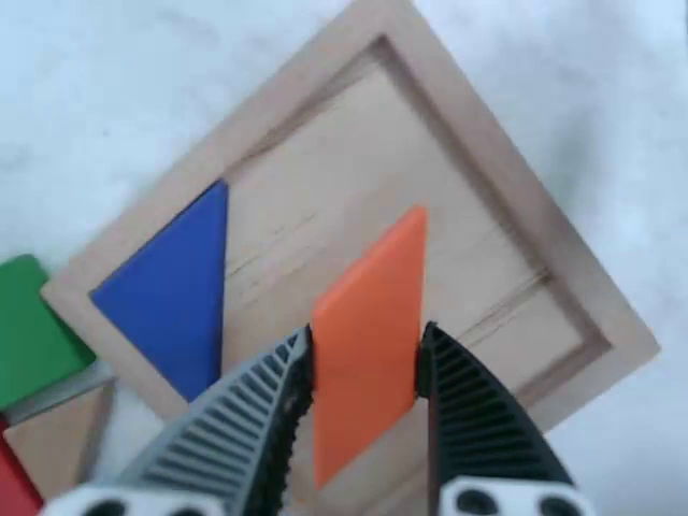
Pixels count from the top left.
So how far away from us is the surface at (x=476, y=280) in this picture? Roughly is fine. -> 5 inches
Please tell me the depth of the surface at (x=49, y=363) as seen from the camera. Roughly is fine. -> 5 inches
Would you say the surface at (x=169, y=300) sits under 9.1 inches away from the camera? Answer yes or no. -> yes
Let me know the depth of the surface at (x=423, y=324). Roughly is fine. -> 5 inches
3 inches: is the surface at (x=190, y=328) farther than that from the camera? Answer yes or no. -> yes
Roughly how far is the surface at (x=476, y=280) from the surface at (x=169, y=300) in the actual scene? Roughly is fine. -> 3 inches
